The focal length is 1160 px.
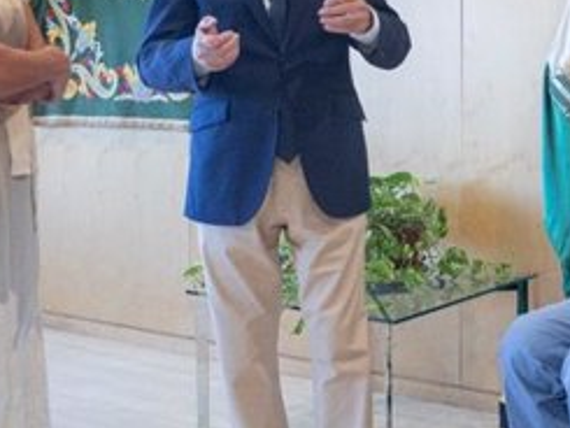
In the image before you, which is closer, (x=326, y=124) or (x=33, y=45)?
(x=33, y=45)

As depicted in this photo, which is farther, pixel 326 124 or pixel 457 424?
pixel 457 424

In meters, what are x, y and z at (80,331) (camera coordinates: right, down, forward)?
(-0.76, 0.44, 4.63)

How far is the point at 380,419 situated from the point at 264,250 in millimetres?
1126

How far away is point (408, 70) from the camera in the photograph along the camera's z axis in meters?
3.54

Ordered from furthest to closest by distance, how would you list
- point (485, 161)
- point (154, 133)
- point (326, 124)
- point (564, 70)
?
point (154, 133)
point (485, 161)
point (564, 70)
point (326, 124)

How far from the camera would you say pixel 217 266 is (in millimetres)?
2392

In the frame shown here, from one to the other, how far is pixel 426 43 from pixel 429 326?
2.84 feet

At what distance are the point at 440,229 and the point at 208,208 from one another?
1021mm

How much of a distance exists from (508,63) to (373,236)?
2.22 ft

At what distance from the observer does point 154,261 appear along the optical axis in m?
4.33

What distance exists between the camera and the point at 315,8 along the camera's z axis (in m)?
2.34

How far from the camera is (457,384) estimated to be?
11.4ft

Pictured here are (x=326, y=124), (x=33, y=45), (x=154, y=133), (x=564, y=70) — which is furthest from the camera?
(x=154, y=133)

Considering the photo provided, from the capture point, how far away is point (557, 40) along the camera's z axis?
2.88m

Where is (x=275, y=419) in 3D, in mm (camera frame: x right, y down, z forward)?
(-14, 428, 2484)

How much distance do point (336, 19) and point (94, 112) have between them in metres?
2.39

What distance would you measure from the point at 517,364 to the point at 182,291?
92.4 inches

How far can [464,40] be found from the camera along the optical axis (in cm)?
339

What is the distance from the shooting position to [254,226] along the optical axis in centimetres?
236

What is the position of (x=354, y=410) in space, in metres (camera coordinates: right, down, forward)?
(0.14, 0.39, 2.36)

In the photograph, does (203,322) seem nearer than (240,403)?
No

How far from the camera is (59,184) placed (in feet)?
15.3
